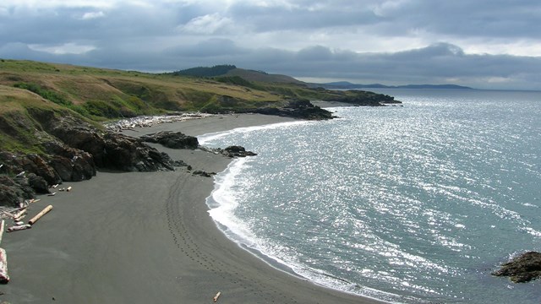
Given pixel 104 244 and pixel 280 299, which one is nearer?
pixel 280 299

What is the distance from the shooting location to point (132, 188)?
122 ft

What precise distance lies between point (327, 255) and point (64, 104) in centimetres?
6404

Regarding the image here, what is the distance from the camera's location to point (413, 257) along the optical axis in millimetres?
25609

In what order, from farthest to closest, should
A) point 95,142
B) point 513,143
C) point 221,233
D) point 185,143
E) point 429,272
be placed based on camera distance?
point 513,143, point 185,143, point 95,142, point 221,233, point 429,272

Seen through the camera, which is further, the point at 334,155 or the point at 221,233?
the point at 334,155

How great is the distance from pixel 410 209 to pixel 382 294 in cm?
1606

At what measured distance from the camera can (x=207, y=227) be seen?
96.5ft

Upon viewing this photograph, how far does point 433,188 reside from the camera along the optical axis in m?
43.5

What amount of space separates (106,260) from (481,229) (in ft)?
81.5

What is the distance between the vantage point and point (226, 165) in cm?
5259

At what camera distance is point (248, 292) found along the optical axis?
20328 mm

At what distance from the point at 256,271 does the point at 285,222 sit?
29.3 feet

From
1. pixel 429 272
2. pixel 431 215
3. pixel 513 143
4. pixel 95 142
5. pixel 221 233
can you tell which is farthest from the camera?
pixel 513 143

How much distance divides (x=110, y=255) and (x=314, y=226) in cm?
1372

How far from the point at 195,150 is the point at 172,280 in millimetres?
38704

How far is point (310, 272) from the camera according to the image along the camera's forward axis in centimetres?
2312

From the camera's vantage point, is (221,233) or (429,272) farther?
(221,233)

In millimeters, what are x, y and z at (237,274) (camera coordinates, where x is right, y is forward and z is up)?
(-1638, 22188, -6189)

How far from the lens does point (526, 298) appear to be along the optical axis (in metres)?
21.1

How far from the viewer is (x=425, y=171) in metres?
53.0

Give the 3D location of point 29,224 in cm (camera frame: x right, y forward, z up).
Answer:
(-1421, 2597, -426)

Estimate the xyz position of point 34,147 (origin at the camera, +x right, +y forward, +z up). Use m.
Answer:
(-19.79, 36.94, 0.39)
